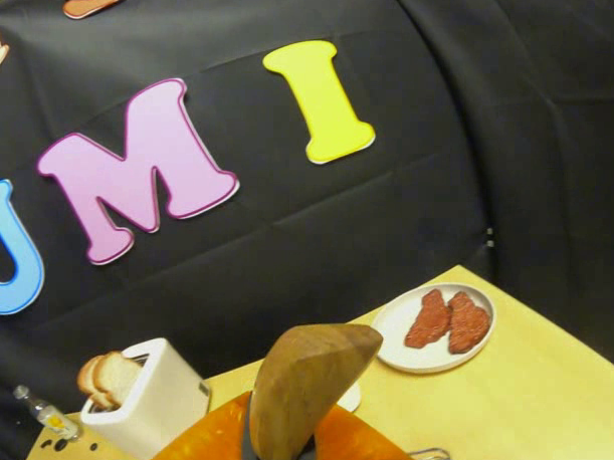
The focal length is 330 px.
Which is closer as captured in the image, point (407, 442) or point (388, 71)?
point (407, 442)

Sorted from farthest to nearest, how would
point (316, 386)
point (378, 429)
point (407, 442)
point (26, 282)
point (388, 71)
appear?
point (388, 71) → point (26, 282) → point (378, 429) → point (407, 442) → point (316, 386)

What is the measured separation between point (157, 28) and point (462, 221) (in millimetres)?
927

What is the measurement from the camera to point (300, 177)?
2.172 ft

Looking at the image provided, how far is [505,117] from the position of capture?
25.38 inches

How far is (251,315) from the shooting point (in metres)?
0.67

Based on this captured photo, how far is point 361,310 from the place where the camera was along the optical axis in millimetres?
743

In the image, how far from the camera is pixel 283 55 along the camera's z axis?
620mm

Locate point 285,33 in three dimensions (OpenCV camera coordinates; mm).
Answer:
(-34, -516, 614)

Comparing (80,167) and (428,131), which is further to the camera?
(428,131)

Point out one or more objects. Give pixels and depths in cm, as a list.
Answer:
- small bottle (50, 417): 39.0 cm
- wooden spoon (303, 388): 8.0 cm
- toaster (148, 398): 34.3 cm

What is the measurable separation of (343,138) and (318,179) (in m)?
0.12

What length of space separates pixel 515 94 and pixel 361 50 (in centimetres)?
39.3

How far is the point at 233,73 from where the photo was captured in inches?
23.50

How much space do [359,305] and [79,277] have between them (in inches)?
25.14

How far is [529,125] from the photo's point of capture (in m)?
0.60

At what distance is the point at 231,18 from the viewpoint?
57.6cm

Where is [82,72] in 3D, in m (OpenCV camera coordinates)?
(-0.471, -0.406, 0.496)
